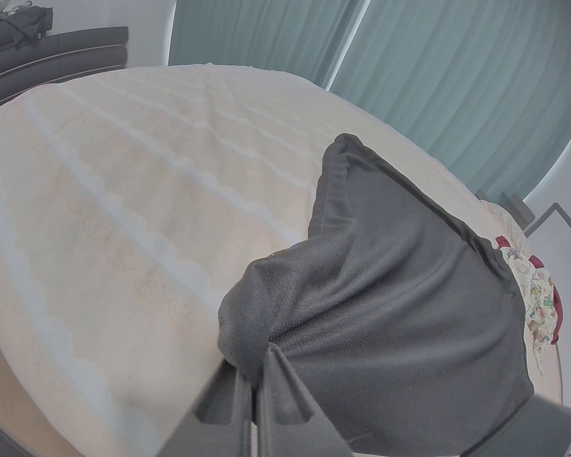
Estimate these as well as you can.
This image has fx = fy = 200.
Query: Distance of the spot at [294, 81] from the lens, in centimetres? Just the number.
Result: 89.0
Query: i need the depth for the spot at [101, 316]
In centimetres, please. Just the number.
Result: 7.1
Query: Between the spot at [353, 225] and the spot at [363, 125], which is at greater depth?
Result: spot at [363, 125]
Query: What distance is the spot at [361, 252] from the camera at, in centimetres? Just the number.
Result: 17.7
